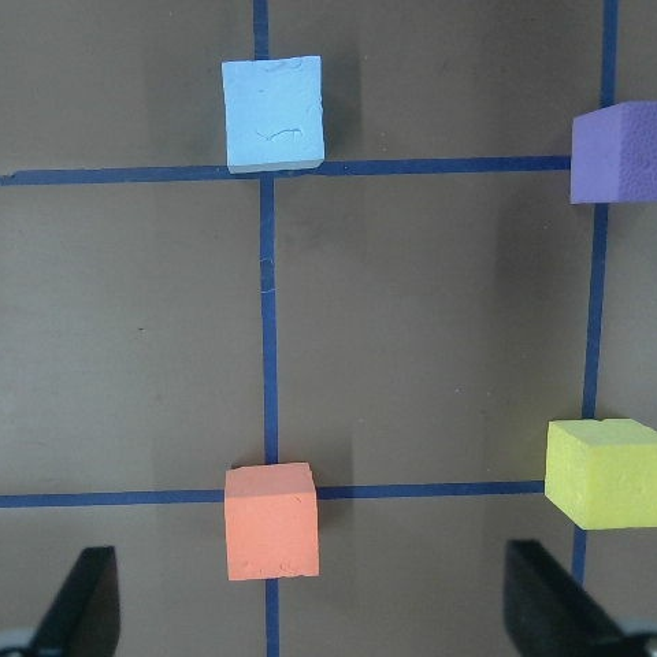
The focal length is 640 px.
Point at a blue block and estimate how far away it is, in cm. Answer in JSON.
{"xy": [274, 95], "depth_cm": 37.8}
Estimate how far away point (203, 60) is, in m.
0.43
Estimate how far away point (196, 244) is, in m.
0.45
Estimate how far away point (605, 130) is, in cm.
39.5
